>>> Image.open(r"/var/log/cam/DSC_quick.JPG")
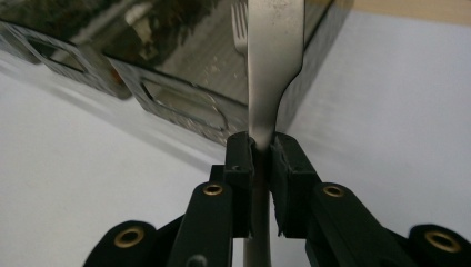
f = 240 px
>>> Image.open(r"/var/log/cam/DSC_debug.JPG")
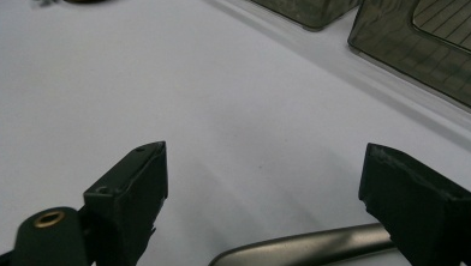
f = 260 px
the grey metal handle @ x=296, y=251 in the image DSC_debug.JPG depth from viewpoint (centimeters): 10.7
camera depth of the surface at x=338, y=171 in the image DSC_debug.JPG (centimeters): 13.4
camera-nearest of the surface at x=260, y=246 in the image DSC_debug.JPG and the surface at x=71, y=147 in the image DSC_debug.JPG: surface at x=260, y=246 in the image DSC_debug.JPG
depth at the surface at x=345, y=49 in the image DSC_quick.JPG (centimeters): 26.4
